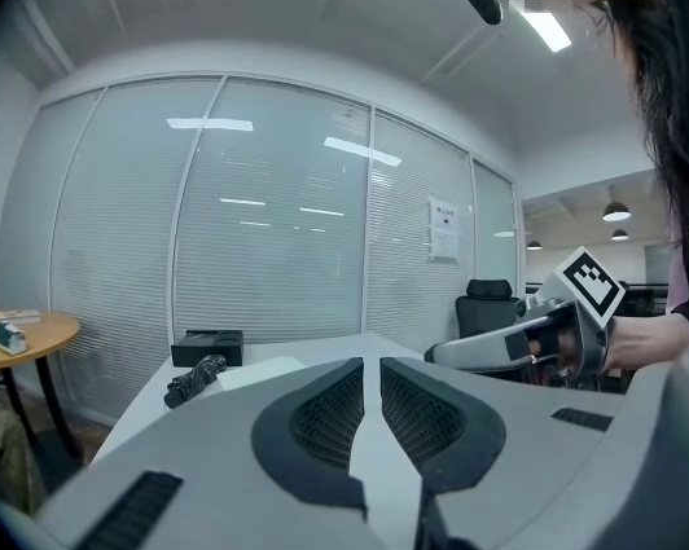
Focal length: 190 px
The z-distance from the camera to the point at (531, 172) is 1.55 m.
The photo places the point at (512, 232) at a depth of 1.67 m.
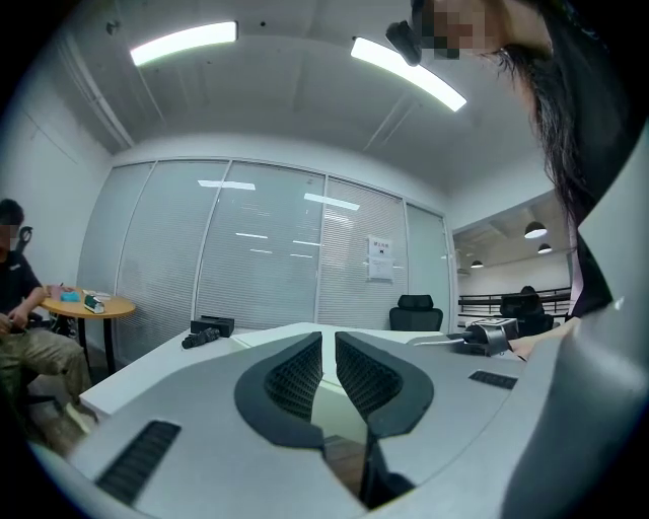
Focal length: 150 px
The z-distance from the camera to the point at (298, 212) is 1.38 m.
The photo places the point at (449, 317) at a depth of 1.70 m.
